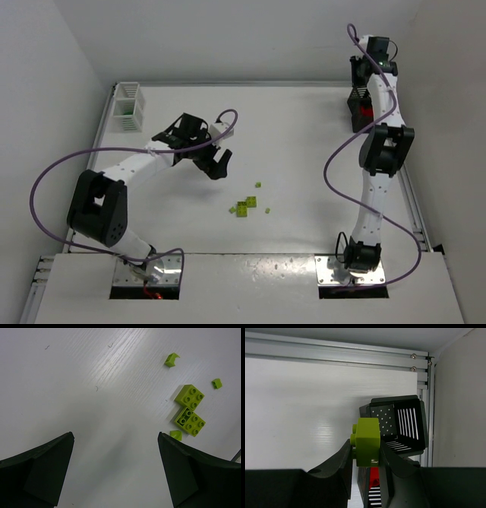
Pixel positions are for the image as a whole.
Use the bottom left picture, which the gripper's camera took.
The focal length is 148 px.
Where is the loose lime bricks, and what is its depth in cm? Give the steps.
Location: (190, 396)
Opposite edges: (183, 406), (196, 387)
Apparent span = √((196 - 183)² + (406 - 387)²) = 23 px
Actual span ≈ 3.5 cm
Depth = focal length × actual span / apparent span = 148 × 3.5 / 23 = 22.5 cm
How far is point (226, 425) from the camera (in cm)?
27.8
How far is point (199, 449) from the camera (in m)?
0.277
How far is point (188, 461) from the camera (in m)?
0.085
